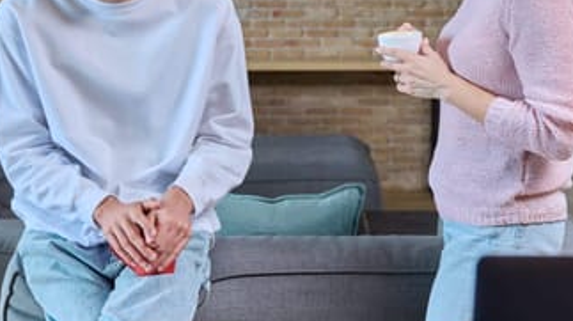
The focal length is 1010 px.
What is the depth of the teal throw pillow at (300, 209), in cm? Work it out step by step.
Opposite edges: (217, 210), (365, 209)
True span ~ 33.4 cm
Span in pixels = sqrt((365 - 217)**2 + (210 - 209)**2) = 148 px
Distance from the camera = focal length * true span / span in pixels = 1010 * 33.4 / 148 = 227.9 cm
